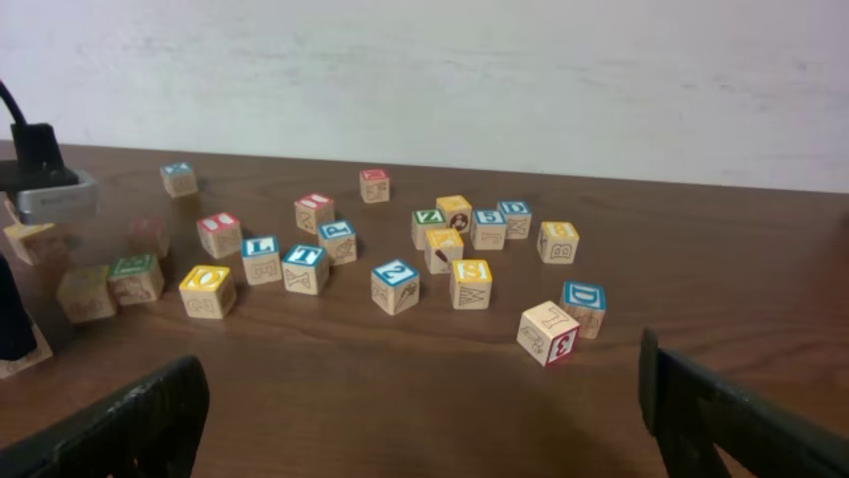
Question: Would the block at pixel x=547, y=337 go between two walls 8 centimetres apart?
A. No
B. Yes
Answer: B

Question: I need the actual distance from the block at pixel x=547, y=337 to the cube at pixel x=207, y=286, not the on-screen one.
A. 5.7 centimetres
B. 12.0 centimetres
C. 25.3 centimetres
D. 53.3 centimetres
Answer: C

